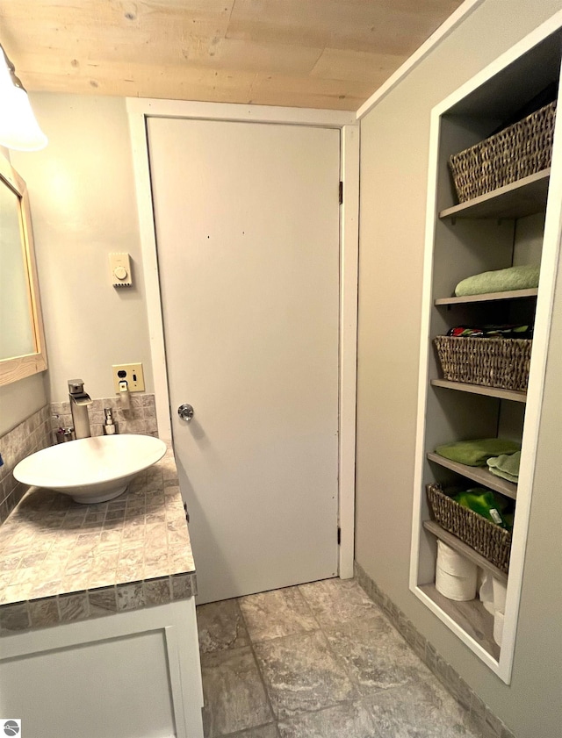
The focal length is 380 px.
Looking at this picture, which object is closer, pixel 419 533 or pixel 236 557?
pixel 419 533

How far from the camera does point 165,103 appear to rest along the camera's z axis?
142cm

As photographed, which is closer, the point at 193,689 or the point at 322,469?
the point at 193,689

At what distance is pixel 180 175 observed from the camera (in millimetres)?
1480

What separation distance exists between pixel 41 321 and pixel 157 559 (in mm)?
1046

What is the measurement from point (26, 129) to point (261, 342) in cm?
102

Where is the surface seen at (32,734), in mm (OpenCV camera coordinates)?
(-518, 763, 790)

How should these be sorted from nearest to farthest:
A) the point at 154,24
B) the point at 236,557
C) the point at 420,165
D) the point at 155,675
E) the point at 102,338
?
the point at 155,675 < the point at 154,24 < the point at 420,165 < the point at 102,338 < the point at 236,557

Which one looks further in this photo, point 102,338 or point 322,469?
point 322,469

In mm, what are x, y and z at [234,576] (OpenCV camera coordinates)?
(-223, 988, 1795)

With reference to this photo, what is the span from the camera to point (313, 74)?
1319 millimetres

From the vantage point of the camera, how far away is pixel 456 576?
4.35 feet

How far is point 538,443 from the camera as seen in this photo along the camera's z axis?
927 mm

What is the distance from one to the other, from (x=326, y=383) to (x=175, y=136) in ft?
3.88

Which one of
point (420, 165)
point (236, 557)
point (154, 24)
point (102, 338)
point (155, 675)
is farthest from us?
point (236, 557)

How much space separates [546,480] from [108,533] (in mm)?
1085

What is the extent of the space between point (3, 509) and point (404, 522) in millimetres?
1339

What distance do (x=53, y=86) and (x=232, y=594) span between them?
2.20m

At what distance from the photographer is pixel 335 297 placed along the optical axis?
170 cm

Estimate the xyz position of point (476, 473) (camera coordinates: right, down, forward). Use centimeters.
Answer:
(60, 32, 116)

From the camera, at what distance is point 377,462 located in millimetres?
1648

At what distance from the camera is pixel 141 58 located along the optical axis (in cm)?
119

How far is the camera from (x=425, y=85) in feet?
3.97
